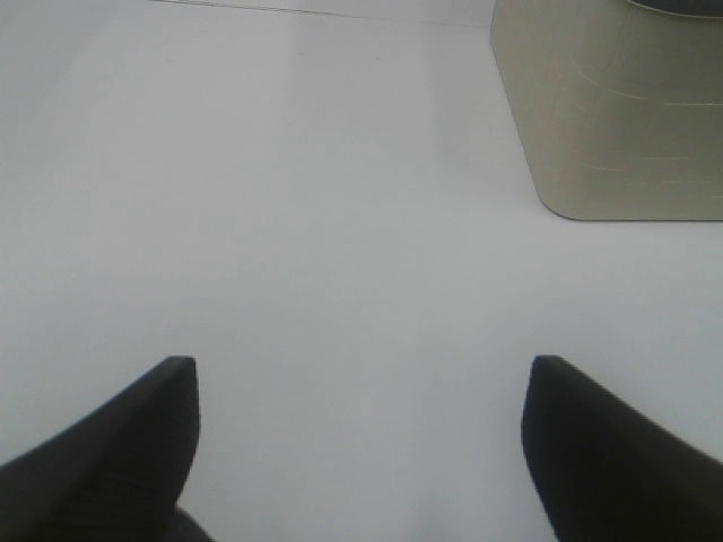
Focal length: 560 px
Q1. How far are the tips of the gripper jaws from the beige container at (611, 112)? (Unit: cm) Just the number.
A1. 32.8

